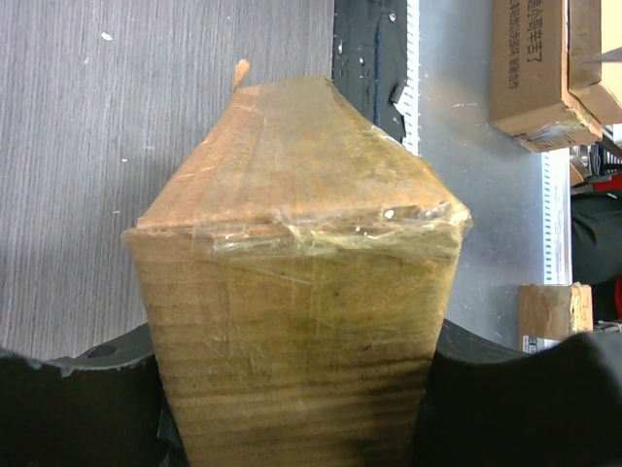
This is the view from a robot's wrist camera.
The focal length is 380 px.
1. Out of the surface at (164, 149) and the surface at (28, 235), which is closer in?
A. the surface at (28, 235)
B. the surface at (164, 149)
A
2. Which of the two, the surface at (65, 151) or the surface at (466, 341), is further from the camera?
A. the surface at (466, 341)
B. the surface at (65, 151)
B
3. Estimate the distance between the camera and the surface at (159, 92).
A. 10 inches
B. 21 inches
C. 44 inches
A
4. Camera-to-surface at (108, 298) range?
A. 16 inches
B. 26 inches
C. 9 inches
C
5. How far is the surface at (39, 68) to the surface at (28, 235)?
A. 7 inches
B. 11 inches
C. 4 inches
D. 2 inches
C
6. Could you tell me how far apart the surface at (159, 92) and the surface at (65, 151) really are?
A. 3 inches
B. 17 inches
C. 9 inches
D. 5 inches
A
